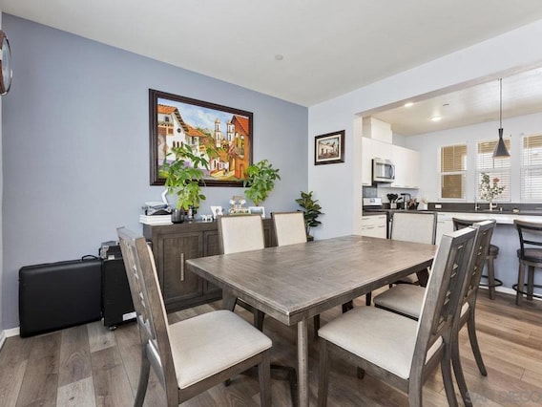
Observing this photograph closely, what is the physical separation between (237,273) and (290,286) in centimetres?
34

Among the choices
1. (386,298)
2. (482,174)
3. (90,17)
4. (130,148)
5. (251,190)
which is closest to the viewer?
(386,298)

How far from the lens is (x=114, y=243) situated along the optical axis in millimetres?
2536

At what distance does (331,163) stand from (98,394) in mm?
3606

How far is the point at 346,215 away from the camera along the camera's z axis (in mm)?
3835

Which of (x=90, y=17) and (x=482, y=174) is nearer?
(x=90, y=17)

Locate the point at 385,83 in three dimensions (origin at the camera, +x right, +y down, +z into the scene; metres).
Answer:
(1.44, -1.51, 3.32)

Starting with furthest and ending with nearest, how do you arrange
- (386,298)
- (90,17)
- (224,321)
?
(90,17), (386,298), (224,321)

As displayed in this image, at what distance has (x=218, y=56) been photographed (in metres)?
2.86

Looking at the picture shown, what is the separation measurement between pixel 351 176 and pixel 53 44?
354cm

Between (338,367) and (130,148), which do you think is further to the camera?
(130,148)

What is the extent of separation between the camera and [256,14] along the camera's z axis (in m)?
2.19

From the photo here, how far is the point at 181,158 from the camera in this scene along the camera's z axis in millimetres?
3010

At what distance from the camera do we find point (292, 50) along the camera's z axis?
2722 mm

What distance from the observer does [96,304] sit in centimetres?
237

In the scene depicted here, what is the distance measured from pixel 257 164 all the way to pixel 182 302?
1.95 meters

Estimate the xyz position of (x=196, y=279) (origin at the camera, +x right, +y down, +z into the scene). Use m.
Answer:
(-0.80, 0.81, 2.84)

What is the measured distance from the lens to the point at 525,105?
4131 millimetres

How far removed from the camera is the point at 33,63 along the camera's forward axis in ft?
7.59

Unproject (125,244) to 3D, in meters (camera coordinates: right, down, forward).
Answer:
(-0.62, 0.17, 1.15)

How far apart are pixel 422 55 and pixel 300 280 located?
2.82 m

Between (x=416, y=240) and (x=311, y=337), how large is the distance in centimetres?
135

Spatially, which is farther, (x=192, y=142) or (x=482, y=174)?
(x=482, y=174)
